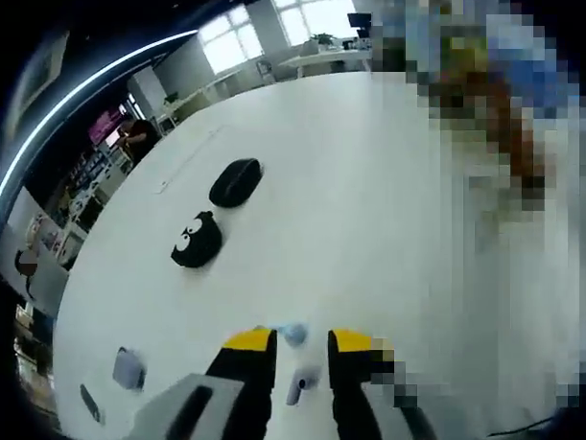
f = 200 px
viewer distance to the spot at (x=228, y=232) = 24.2 cm
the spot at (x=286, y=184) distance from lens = 26.6 cm
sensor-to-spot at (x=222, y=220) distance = 26.0 cm
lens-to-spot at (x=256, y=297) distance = 17.7 cm
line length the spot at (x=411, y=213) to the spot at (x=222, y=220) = 22.9 cm
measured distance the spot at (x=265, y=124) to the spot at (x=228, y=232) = 31.5 cm
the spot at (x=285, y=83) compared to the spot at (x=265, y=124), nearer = The spot at (x=265, y=124)
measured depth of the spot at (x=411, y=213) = 18.3 cm
